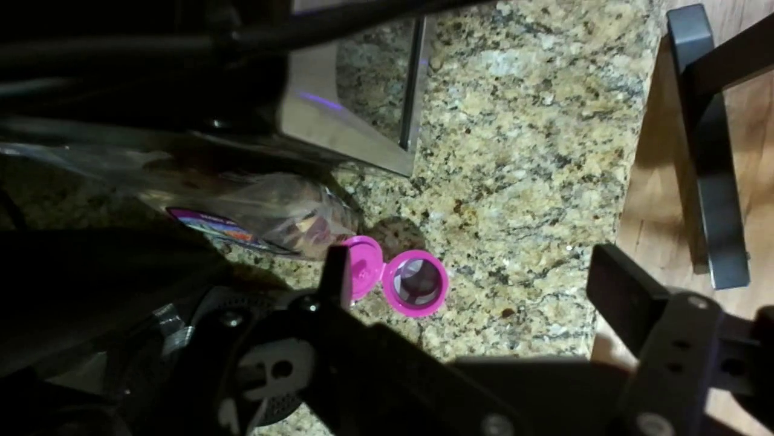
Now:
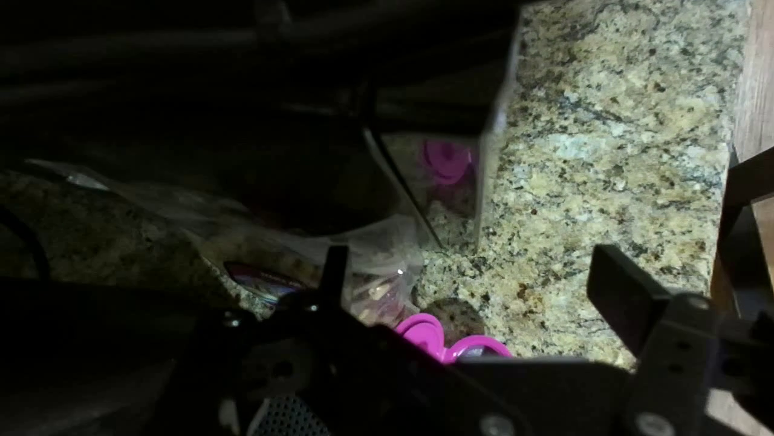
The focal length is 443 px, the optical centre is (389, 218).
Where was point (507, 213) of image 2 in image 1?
[443, 134]
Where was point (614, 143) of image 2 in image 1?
[543, 56]
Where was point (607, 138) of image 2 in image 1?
[537, 52]
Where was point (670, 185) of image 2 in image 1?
[595, 96]
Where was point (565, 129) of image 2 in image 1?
[497, 45]
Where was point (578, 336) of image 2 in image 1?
[507, 243]
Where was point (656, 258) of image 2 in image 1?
[579, 167]
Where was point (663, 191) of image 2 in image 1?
[588, 103]
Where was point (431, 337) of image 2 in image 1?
[370, 256]
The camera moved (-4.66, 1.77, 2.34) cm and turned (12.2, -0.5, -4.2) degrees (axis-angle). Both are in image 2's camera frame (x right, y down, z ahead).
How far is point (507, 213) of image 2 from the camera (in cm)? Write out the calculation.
Match in image 1: (443, 134)
Lens distortion: small
Without the rotation = (443, 134) rotated by (-12.2, 0.5, 4.2) degrees = (449, 233)
Parallax in x = 449 - 507 = -58 px
Pixels from centre = 449 - 389 = 60 px
Depth = (focal length × move right - pixels from centre × move ahead) / parallax = (443 × (-4.66) - 60 × 2.34) / (-58) = (-2064.38 - 140.4) / (-58) = -2204.78 / (-58) = 38.0 cm
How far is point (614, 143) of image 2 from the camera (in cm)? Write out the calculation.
Match in image 1: (543, 56)
Lens distortion: small
Without the rotation = (543, 56) rotated by (-12.2, 0.5, 4.2) degrees = (547, 167)
Parallax in x = 547 - 614 = -67 px
Pixels from centre = 547 - 389 = 158 px
Depth = (focal length × move right - pixels from centre × move ahead) / parallax = (443 × (-4.66) - 158 × 2.34) / (-67) = (-2064.38 - 369.72) / (-67) = -2434.1 / (-67) = 36.3 cm
